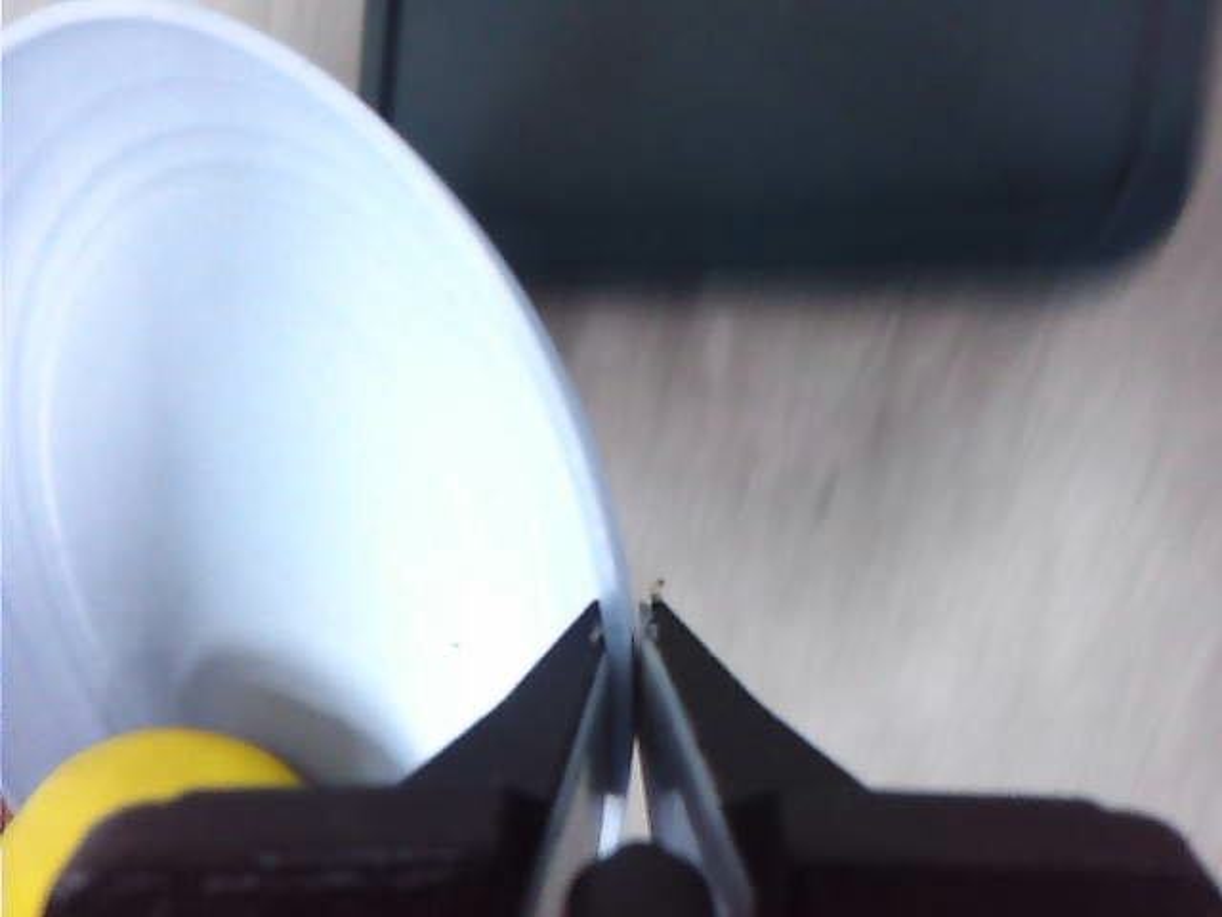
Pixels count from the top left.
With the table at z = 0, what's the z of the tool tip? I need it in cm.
13.7
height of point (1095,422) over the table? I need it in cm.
0.0
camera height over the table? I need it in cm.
24.5
